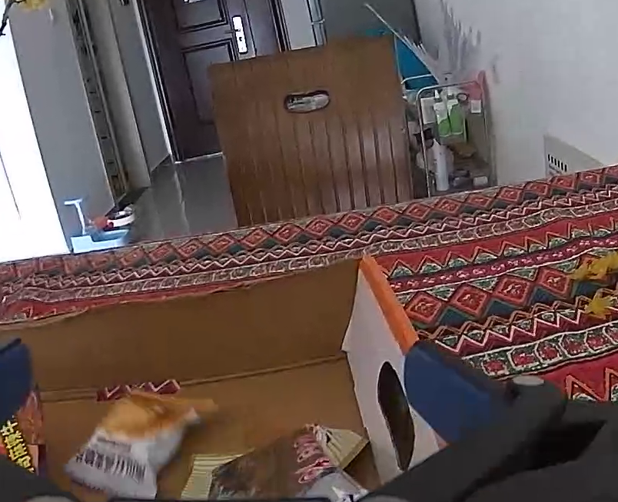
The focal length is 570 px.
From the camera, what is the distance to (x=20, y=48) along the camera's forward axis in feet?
8.105

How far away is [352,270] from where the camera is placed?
13.84 inches

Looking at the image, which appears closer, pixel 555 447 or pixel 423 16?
pixel 555 447

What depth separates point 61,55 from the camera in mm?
2953

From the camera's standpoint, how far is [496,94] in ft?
5.905

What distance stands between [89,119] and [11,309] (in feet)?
9.903

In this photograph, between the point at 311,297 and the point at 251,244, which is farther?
the point at 251,244

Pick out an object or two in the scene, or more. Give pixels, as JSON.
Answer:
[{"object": "dark packet", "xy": [280, 470]}]

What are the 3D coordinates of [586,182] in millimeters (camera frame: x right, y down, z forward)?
(317, -71, 593)

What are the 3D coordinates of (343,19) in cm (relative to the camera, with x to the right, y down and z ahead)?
(20.7, -120.9, 284.6)

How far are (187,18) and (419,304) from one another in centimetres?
454.2

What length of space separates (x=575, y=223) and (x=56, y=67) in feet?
10.071

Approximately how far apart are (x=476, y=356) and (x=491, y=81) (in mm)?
1683

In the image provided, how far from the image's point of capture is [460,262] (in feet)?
1.569

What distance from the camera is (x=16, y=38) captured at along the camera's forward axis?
2444 mm

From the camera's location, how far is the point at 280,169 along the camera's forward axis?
3.841ft

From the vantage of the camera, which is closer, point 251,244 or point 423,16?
point 251,244

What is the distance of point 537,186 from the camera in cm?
61.3
